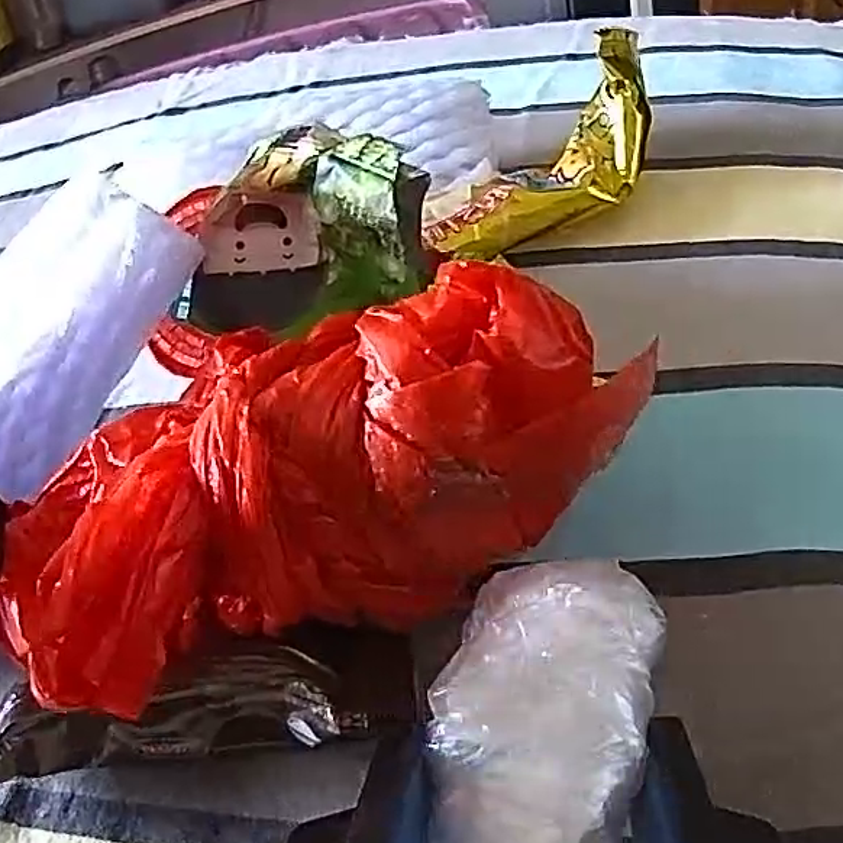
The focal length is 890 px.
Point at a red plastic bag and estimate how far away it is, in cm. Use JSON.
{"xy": [349, 471], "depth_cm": 12.1}
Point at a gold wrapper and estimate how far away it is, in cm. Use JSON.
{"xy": [598, 164], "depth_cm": 22.4}
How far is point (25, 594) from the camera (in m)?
0.118
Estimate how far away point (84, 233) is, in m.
0.141
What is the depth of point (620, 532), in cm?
16.2
